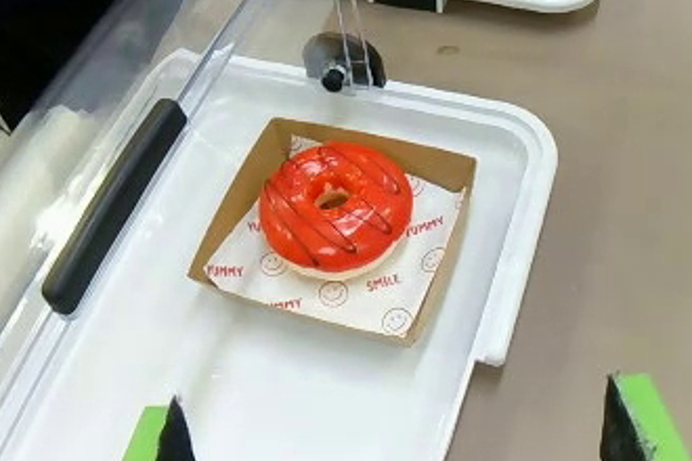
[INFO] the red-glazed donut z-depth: 46 cm.
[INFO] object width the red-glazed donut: 9 cm.
